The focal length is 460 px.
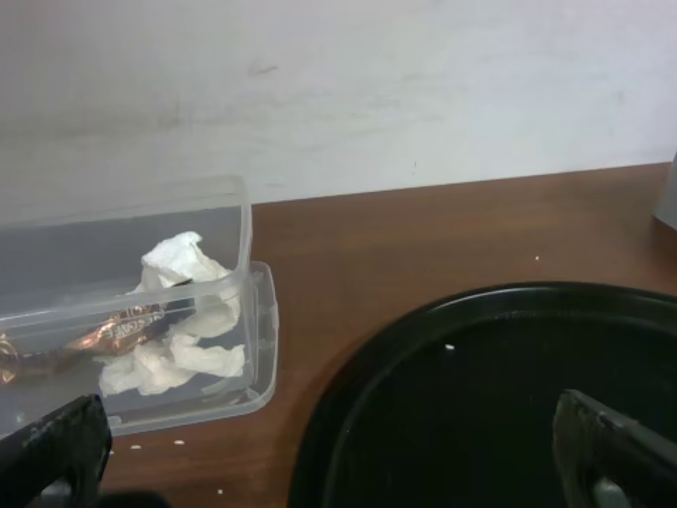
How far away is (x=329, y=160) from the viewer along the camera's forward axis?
60.6cm

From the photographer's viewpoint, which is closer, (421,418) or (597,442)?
(597,442)

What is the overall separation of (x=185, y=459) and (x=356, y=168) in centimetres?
42.4

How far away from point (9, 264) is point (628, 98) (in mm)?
734

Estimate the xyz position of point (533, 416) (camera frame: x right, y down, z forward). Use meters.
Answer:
(0.126, 0.105, 0.294)

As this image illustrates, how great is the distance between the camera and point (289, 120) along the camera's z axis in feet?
1.896

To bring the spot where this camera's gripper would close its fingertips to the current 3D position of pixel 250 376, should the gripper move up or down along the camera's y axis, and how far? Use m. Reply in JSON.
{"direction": "down", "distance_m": 0.053}

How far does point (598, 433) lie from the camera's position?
0.079 m

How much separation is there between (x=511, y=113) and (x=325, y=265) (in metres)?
0.327

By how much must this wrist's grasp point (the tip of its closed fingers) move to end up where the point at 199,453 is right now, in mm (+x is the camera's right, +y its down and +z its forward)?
(-88, 94, 197)

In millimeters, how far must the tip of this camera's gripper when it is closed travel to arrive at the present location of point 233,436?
234

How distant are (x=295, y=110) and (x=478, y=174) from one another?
0.262m

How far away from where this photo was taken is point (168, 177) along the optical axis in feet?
1.967

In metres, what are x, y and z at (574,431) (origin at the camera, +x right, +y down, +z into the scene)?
(0.045, 0.034, 0.087)

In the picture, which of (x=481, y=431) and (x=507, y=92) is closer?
(x=481, y=431)

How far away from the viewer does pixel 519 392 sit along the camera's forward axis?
311 mm

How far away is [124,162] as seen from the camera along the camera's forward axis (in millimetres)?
586

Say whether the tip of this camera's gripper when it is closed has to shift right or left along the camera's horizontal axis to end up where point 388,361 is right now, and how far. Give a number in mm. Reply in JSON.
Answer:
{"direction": "right", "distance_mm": 39}

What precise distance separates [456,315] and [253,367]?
0.168 meters

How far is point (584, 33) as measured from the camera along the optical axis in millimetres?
553

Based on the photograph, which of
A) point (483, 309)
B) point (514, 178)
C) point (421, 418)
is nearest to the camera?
point (421, 418)

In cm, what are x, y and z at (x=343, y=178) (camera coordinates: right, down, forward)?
(0.6, -10.2, 62.0)

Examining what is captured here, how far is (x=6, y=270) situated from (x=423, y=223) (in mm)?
430

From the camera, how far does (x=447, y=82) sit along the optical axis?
569 mm

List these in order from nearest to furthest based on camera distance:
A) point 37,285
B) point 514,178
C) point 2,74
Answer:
point 37,285 → point 2,74 → point 514,178

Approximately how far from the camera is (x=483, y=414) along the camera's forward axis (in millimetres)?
299

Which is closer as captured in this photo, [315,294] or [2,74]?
[315,294]
